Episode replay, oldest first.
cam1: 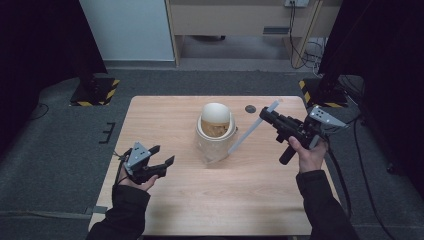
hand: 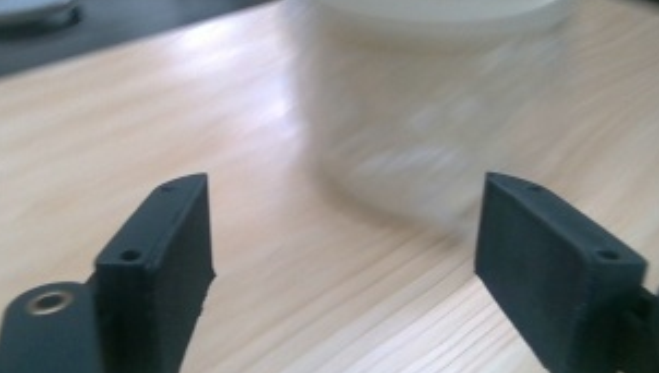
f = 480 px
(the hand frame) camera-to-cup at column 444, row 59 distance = 21cm.
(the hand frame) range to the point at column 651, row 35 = 50cm.
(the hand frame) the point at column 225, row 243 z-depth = 28cm.
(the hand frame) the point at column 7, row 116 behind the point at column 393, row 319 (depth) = 11cm.
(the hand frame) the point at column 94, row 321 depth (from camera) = 6cm.
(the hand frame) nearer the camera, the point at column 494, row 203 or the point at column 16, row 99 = The point at column 494, row 203.
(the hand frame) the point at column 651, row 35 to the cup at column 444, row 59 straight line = 41cm.
